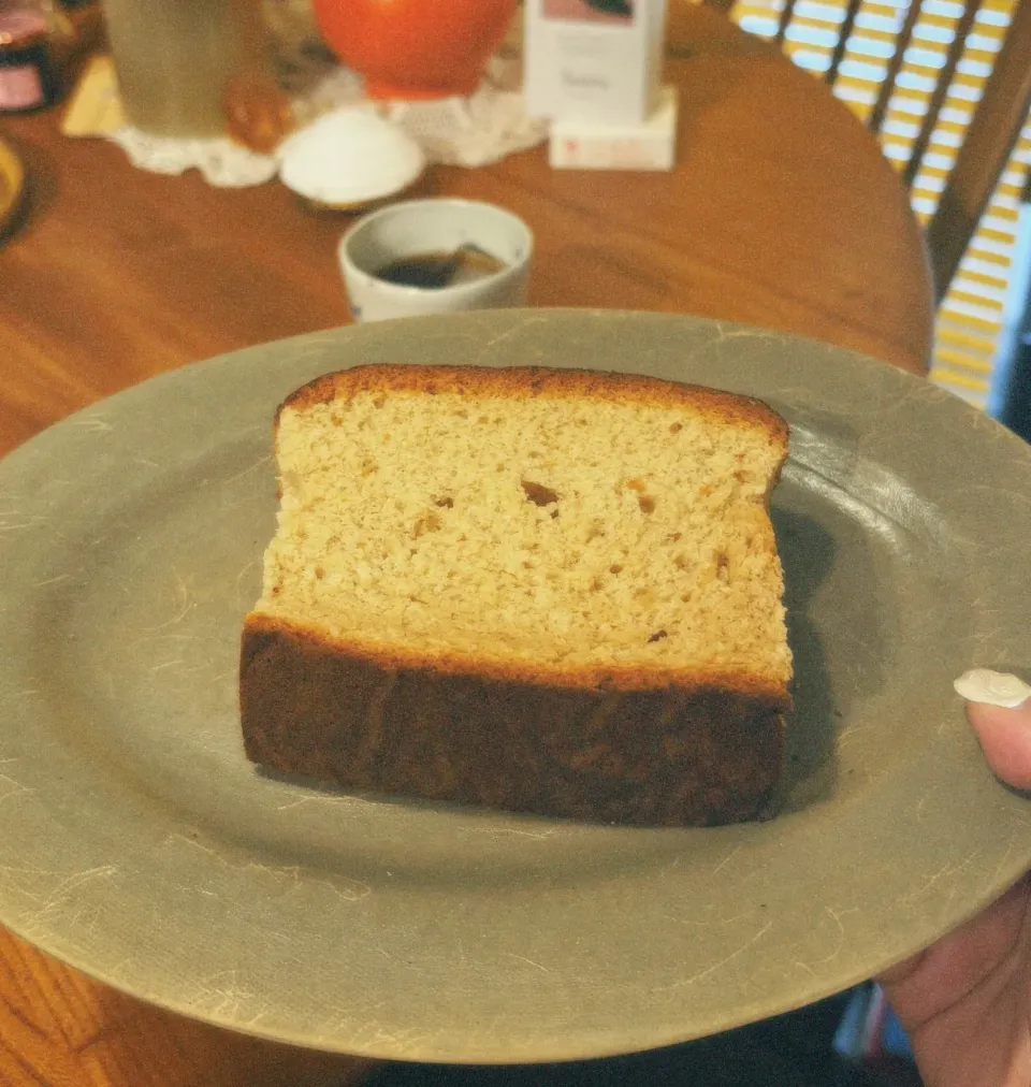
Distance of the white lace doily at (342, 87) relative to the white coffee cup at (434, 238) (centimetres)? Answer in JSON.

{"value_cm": 24.4}

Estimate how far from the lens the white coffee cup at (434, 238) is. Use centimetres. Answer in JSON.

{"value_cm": 74.5}

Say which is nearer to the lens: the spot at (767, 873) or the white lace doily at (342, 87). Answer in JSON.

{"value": "spot at (767, 873)"}

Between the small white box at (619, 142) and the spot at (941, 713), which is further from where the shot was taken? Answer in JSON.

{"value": "small white box at (619, 142)"}

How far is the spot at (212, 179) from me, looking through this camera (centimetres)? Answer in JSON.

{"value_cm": 86.7}

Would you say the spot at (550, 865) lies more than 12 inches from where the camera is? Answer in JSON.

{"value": true}

